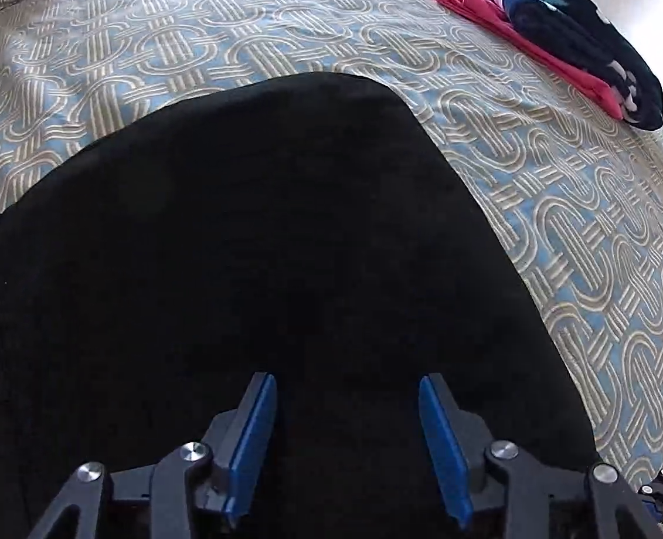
Tell me how far into the scene point (378, 271) sits, measured from the camera. Measured from the camera, point (378, 271) is 15.3 centimetres away.
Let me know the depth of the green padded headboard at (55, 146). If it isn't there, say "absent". absent
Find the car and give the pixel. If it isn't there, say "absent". absent
Give the pixel coordinates of a patterned bed. If it isn't there, say "absent". (567, 203)
